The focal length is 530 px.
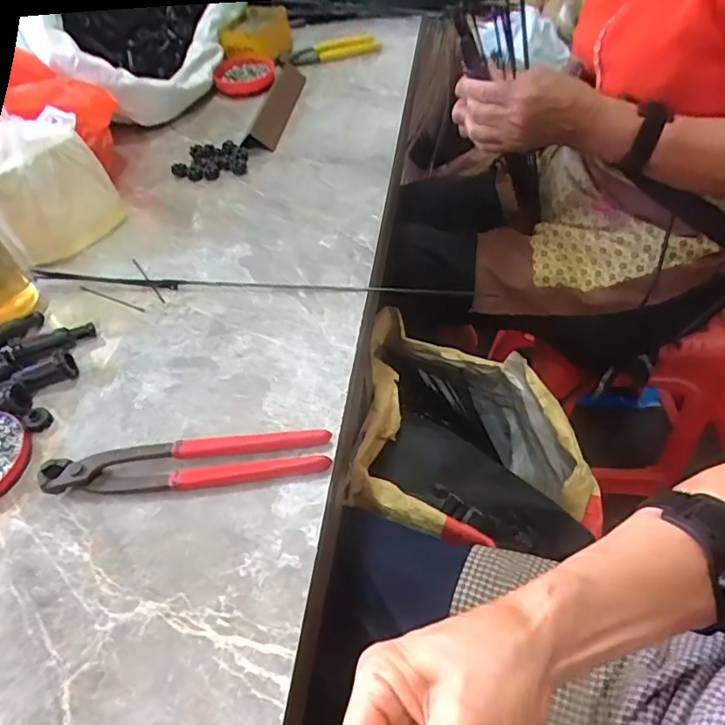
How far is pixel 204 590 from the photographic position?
0.33m

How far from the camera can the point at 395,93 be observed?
757 millimetres

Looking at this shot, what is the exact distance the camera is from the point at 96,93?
596 mm

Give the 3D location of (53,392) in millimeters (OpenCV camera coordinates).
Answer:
(-254, 25, 435)

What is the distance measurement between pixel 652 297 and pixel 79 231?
0.69m

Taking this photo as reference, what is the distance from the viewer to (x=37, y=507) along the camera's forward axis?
1.218 ft

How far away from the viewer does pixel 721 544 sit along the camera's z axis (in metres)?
0.29

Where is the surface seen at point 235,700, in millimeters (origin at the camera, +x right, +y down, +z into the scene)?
(-69, 184, 288)

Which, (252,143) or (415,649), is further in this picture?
(252,143)

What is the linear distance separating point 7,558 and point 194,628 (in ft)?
0.47

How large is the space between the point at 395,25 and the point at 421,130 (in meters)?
0.36

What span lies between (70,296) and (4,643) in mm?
314

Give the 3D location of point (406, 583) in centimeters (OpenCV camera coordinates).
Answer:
(4.0, 19.9, 47.7)

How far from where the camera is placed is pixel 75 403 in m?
0.43

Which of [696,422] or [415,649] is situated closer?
[415,649]

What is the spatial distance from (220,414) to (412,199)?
0.60 m

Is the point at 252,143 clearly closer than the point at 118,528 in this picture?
No

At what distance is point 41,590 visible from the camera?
0.34 meters

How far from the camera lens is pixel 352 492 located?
567 millimetres

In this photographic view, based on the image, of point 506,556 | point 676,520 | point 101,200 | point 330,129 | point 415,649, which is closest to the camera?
point 415,649

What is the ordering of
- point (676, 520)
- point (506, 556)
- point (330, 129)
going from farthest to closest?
1. point (330, 129)
2. point (506, 556)
3. point (676, 520)

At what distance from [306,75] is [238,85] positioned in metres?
0.11

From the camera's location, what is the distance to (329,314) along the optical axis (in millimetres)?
476
